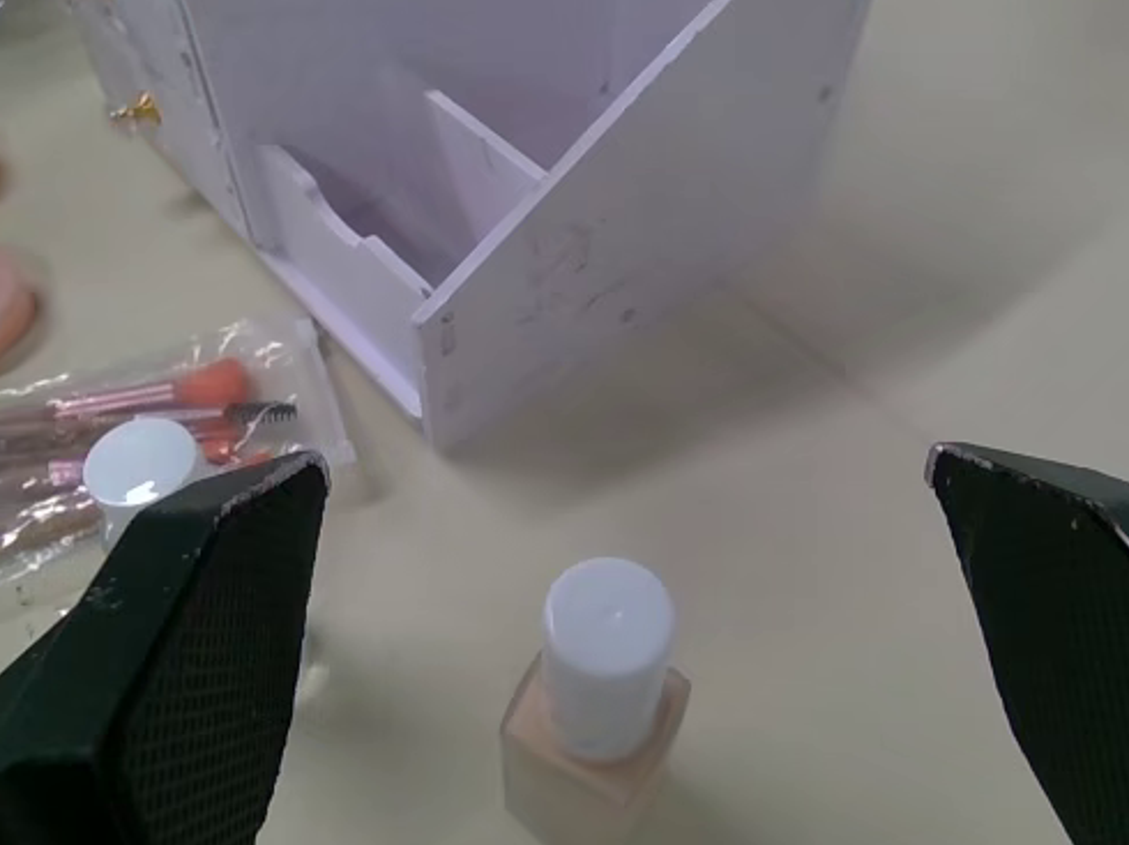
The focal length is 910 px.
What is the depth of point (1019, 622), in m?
0.084
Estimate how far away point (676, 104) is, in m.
0.265
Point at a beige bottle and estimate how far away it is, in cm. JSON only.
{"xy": [593, 714], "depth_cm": 16.2}
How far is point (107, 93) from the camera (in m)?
0.411
